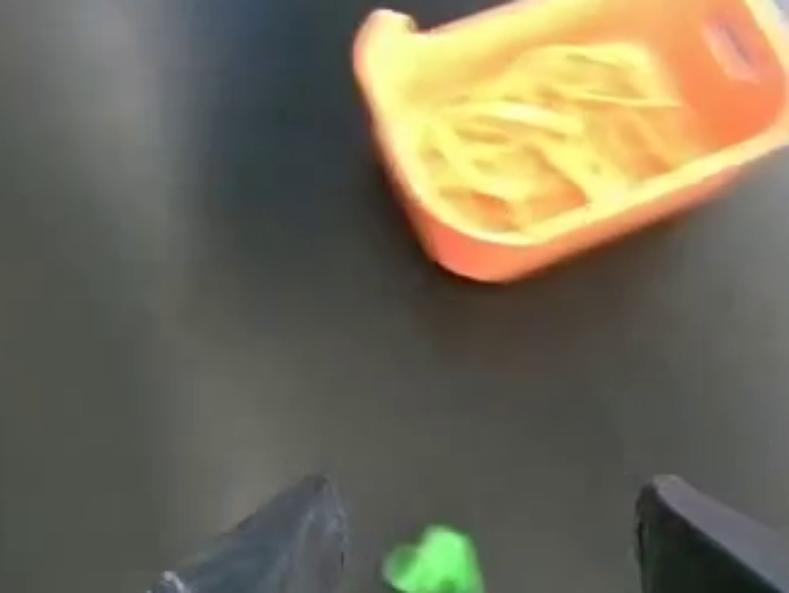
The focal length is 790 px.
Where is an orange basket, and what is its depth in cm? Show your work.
Position in the image: (676, 1)
Opposite edges: (387, 168), (779, 13)
Size in the image = sqrt((779 - 387)^2 + (168 - 13)^2) = 422 px
Actual size ≈ 16.7 cm
Depth = focal length * actual size / size in the image = 790 * 16.7 / 422 = 31.3 cm
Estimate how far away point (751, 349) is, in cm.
33.3
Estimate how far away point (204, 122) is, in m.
0.337
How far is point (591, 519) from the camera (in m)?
0.308
